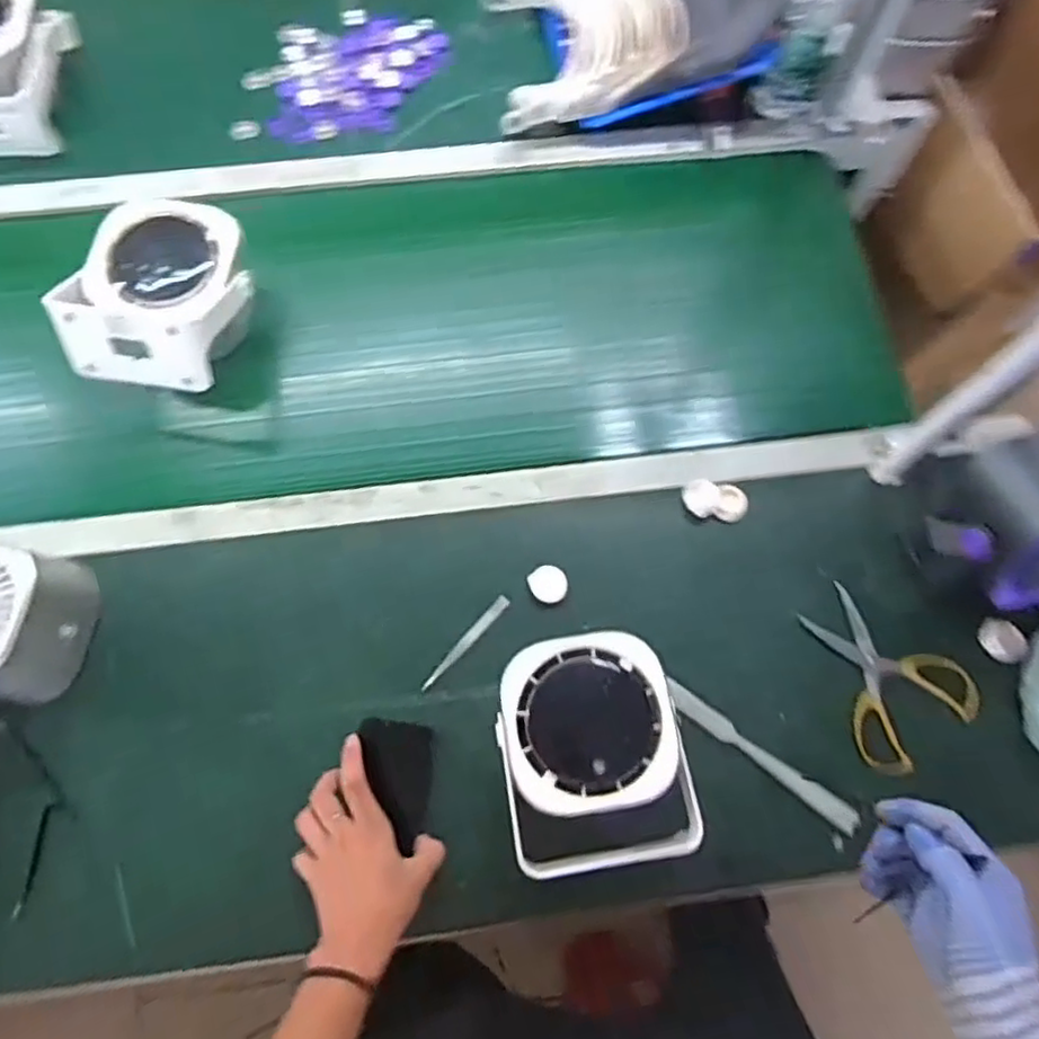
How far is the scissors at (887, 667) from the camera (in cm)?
76.6
